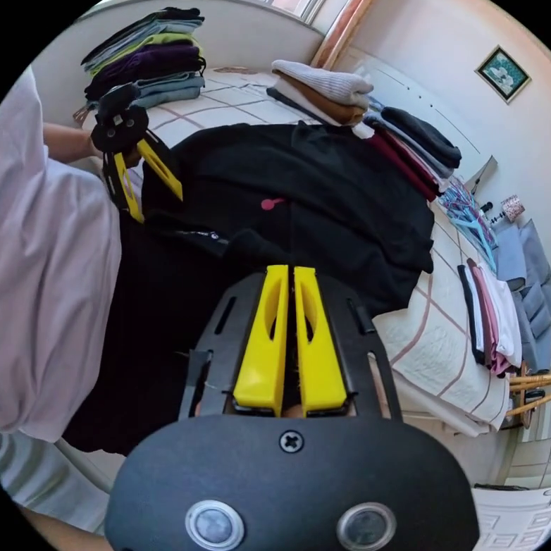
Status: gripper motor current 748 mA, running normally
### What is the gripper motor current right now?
748 mA

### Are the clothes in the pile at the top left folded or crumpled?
Folded and stacked

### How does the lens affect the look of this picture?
It's a wide fisheye view with curved lines and dark, rounded corners.

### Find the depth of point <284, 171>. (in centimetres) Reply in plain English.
The depth is 36.3 cm.

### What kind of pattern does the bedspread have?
Crisscrossing lines forming large checks

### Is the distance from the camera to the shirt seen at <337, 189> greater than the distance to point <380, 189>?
no

